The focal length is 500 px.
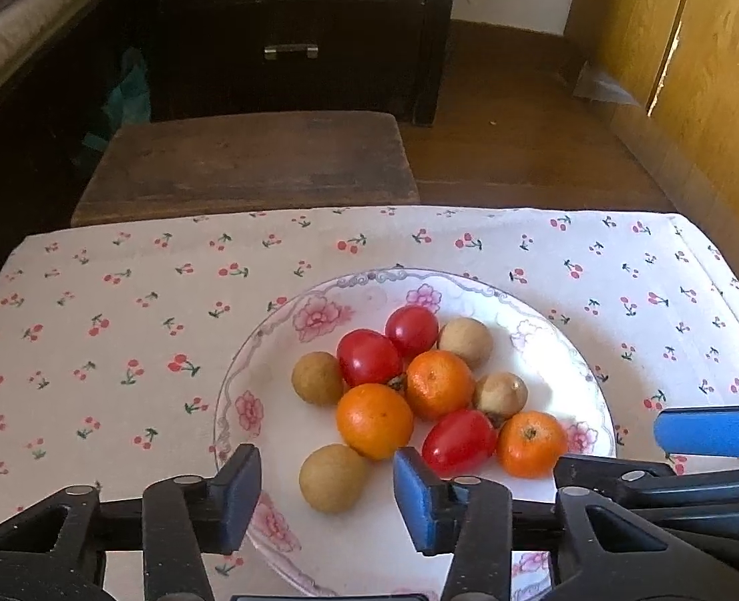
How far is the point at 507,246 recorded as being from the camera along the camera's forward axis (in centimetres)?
35.1

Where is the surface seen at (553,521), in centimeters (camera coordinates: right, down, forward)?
(3.9, 4.4, 9.1)

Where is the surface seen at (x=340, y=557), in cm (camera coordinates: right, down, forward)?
(-1.1, 10.7, 19.1)

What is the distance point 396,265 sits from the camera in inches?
12.99

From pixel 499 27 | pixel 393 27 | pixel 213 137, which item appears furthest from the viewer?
pixel 499 27

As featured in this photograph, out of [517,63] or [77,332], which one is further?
[517,63]

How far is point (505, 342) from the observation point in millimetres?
271

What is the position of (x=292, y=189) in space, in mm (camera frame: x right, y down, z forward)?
(-58, -87, 380)

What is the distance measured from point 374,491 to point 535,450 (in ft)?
0.25

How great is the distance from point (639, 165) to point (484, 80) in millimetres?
437

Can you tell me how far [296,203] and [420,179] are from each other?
1.692ft

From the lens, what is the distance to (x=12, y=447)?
0.21 m

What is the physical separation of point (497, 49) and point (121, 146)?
43.56 inches

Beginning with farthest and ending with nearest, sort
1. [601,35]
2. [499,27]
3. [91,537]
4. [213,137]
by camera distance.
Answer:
[499,27] > [601,35] > [213,137] > [91,537]

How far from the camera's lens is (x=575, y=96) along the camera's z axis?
3.884 ft

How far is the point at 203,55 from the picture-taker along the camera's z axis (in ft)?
2.54

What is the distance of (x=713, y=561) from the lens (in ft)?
0.19

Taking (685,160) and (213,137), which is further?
(685,160)

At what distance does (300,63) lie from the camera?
824 mm

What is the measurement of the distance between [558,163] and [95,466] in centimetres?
96.3

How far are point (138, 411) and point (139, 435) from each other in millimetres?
15

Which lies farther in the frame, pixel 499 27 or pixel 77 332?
pixel 499 27

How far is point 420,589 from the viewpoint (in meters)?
0.18
